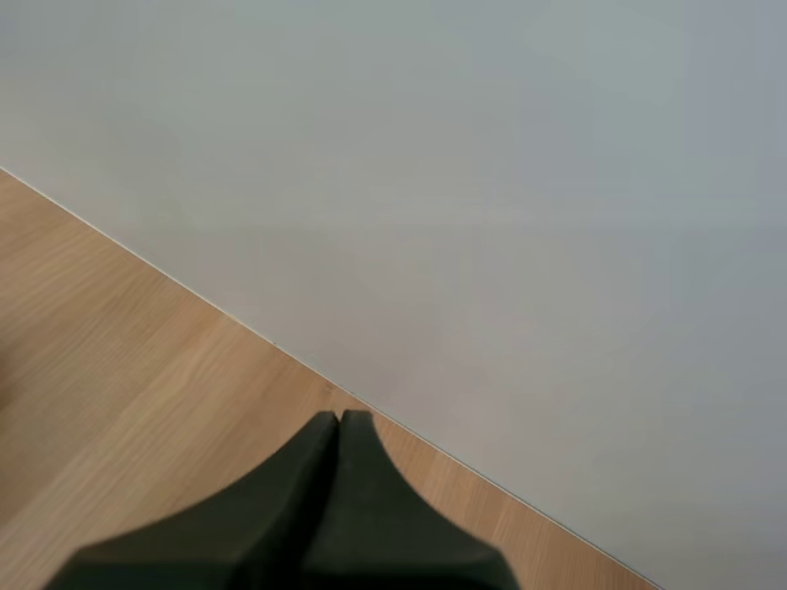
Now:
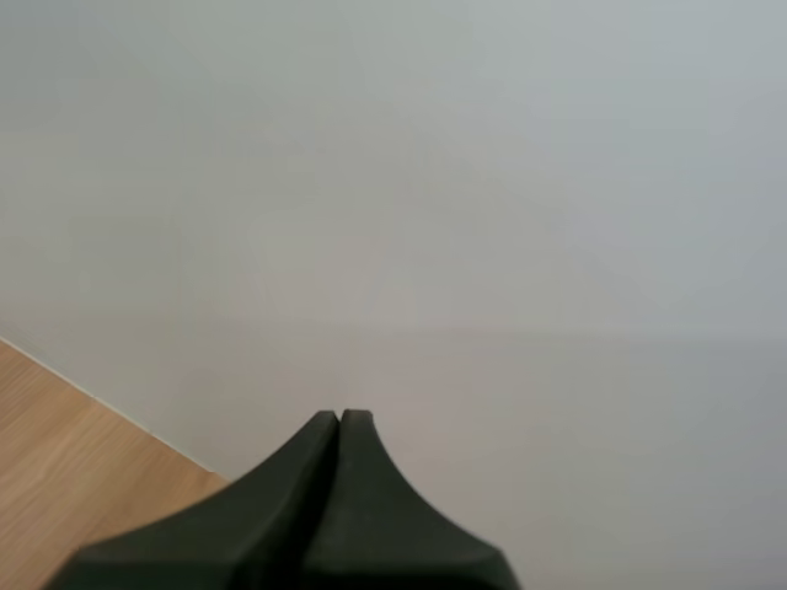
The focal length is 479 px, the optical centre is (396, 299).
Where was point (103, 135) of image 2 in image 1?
[206, 22]
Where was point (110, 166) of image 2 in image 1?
[215, 59]
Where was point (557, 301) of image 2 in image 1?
[769, 186]
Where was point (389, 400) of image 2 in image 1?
[524, 314]
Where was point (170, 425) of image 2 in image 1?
[292, 339]
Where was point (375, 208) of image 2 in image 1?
[521, 76]
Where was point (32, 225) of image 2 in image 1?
[150, 137]
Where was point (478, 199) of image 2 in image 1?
[669, 47]
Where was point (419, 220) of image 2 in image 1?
[580, 87]
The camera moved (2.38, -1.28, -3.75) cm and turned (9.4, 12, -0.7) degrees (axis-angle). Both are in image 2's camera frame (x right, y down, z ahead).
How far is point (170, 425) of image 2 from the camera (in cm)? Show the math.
In image 1: (292, 339)
Lens distortion: small
Corrected for the turn = (292, 339) rotated by (-9.4, -12, 0.7) degrees = (174, 424)
Shift in x = 174 − 170 = 4 px, too small to triangulate
Estimated depth ≈ 47.0 cm
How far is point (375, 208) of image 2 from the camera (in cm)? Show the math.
In image 1: (521, 76)
Lens distortion: small
Corrected for the turn = (521, 76) rotated by (-9.4, -12, 0.7) degrees = (416, 172)
Shift in x = 416 − 375 = 41 px
Pixels from centre = 416 − 396 = 20 px
Depth = (focal length × move right − pixels from centre × move ahead) / shift = (479 × 2.38 − 20 × (-3.75)) / 41 = (1140.02 − (-75)) / 41 = 1215.02 / 41 = 29.6 cm
